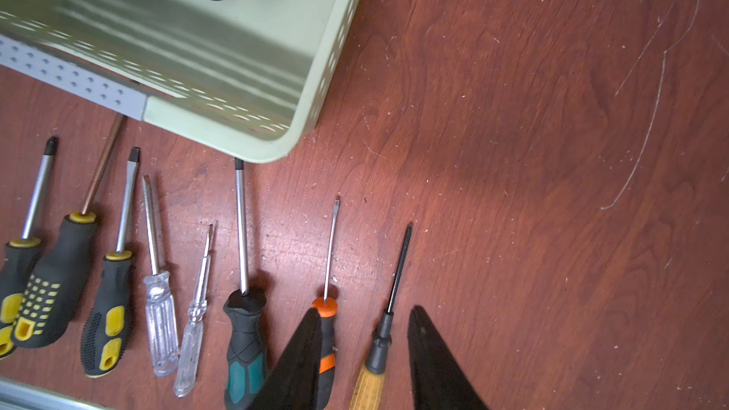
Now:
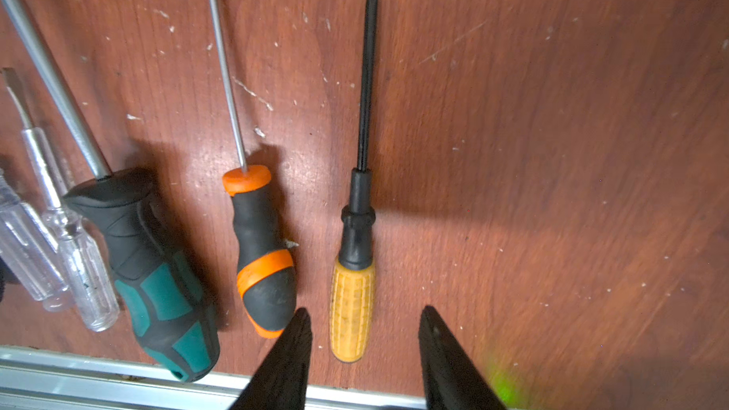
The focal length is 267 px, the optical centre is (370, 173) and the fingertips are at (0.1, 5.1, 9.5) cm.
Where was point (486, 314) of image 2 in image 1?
out of view
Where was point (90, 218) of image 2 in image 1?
[234, 320]
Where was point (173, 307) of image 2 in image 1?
[257, 385]
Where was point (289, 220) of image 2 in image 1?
[336, 332]
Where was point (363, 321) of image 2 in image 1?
out of view
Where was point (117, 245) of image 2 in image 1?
[242, 338]
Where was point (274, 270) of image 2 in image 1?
[328, 367]
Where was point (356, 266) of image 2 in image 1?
[376, 371]
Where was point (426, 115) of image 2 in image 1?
[426, 286]
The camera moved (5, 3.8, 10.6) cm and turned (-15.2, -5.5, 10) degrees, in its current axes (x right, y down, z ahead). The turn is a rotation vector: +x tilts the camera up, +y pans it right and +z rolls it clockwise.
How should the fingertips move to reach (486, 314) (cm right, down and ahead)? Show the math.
Same point in image 1: out of view, so can't triangulate
Depth by eye: about 15.2 cm
Right of the camera: about 6.7 cm
Down from the camera: about 7.5 cm
From the fingertips = (right, down, depth) - fingertips = (6.7, 7.5, 15.2) - (0.1, 5.1, 9.5) = (6.6, 2.4, 5.7) cm
Between the fingers? no
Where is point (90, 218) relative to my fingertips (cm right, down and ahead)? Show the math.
Same point in image 1: (234, 320)
Lens distortion: small
With the camera's turn undone = (234, 320) rotated by (15.2, 5.5, -10) degrees = (295, 250)
Parallax in x = 295 - 90 = 205 px
Pixels from centre = 295 - 370 = -75 px
Depth = (focal length * move right - pixels from centre * move ahead) / parallax = (267 * 5 - (-75) * 10.6) / 205 = (1335 - (-795)) / 205 = 2130 / 205 = 10.4 cm
Right of the camera: about -10.9 cm
Down from the camera: about 1.6 cm
From the fingertips = (right, down, depth) - fingertips = (-10.9, 1.6, 10.4) - (0.1, 5.1, 9.5) = (-11.0, -3.5, 0.9) cm
Between the fingers? no
